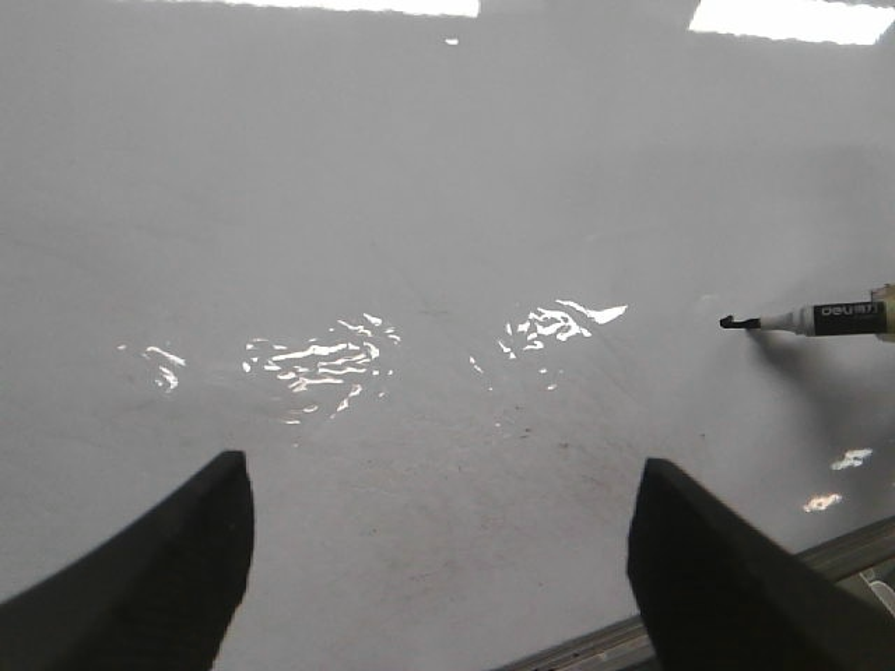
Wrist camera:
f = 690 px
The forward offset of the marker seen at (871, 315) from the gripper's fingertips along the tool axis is 14.8 centimeters.
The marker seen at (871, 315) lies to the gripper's right.
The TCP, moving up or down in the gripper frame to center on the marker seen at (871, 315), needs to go 2.4 centimeters down.
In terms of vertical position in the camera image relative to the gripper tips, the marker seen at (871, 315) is further up.
